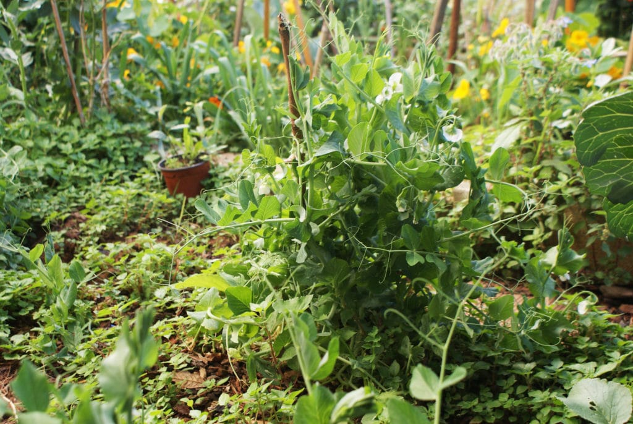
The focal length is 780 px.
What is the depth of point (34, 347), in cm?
183.6
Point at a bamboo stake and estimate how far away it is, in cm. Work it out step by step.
Location: (288, 76)
Edge pixels: (280, 13), (297, 138)
Span in pixels = sqrt((297 - 280)^2 + (138 - 13)^2) = 126 px
True span: about 29.2 cm
Depth = focal length * true span / span in pixels = 780 * 29.2 / 126 = 180.8 cm
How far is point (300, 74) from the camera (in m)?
1.704
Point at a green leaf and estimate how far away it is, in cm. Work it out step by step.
Location: (203, 282)
Edge pixels: (174, 285), (228, 283)
Span in pixels = sqrt((228 - 174)^2 + (285 - 283)^2) = 54 px
True span: about 12.8 cm
Depth = focal length * true span / span in pixels = 780 * 12.8 / 54 = 184.9 cm
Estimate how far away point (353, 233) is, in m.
1.757
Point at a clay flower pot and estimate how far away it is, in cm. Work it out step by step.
Location: (185, 178)
Edge pixels: (164, 179), (208, 175)
Span in pixels = sqrt((208 - 164)^2 + (179 - 175)^2) = 44 px
True span: about 15.1 cm
Depth = focal length * true span / span in pixels = 780 * 15.1 / 44 = 267.7 cm
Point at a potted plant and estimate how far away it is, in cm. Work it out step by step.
Location: (183, 158)
Edge pixels: (187, 196), (194, 107)
Span in pixels = sqrt((194 - 187)^2 + (196 - 107)^2) = 89 px
True span: about 31.7 cm
Depth = focal length * true span / span in pixels = 780 * 31.7 / 89 = 277.8 cm
